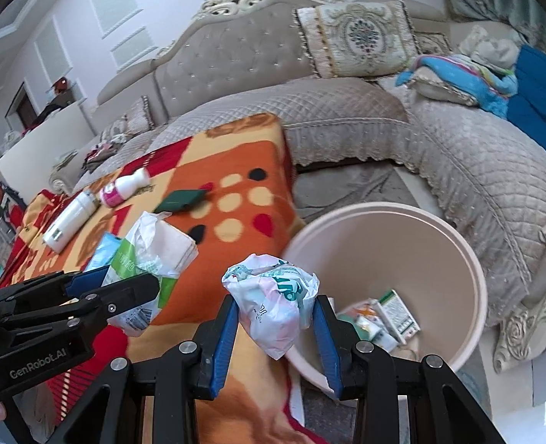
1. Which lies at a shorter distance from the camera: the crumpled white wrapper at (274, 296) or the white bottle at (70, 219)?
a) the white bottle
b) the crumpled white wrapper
b)
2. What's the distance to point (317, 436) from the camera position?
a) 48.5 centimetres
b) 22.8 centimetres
b)
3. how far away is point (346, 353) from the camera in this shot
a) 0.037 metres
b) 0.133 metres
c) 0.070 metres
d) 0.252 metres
c)
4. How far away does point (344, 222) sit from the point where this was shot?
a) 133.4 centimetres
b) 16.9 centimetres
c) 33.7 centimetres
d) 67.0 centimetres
c)
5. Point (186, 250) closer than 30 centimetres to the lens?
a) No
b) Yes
b)
